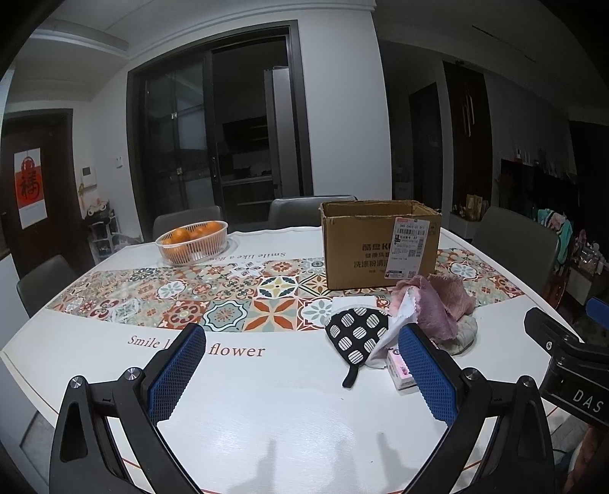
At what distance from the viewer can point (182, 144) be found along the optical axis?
1.590 metres

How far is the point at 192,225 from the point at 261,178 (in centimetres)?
282.7

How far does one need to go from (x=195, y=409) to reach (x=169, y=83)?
2.271 metres

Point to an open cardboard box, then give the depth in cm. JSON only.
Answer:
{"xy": [381, 243], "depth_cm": 41.4}

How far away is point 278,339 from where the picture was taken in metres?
0.346

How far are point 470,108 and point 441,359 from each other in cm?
308.3

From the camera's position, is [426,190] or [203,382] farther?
[426,190]

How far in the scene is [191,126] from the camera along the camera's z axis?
60.15 inches

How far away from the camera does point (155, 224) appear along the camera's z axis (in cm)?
92.2

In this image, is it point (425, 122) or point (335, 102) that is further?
point (425, 122)

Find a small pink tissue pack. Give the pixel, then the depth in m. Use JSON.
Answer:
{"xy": [400, 372], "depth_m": 0.233}

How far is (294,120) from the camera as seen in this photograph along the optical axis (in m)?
1.501

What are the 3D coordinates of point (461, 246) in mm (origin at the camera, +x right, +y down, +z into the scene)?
(502, -39, 609)

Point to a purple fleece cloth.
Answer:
(442, 304)

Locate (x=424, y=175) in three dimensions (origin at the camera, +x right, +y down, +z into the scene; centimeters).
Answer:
(183.0, -123.5, 297.7)

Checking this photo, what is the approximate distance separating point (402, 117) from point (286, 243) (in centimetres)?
364.6

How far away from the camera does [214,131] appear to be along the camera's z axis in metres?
1.526

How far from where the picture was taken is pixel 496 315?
311 millimetres

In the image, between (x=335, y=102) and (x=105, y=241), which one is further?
(x=105, y=241)

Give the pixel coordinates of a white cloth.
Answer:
(396, 327)

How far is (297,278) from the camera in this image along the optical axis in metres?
0.524

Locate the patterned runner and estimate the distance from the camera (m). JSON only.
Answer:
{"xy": [228, 300], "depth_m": 0.458}
